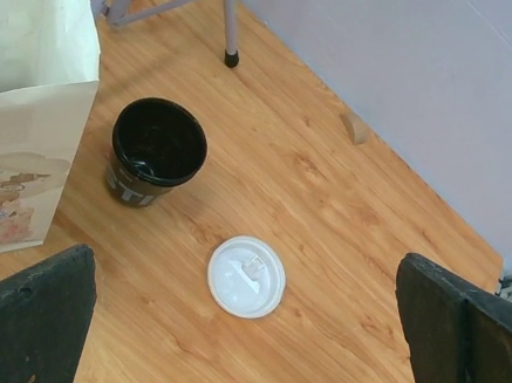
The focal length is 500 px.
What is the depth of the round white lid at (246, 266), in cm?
56.8
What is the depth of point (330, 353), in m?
0.59
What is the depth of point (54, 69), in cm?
33.4
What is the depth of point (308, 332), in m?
0.59
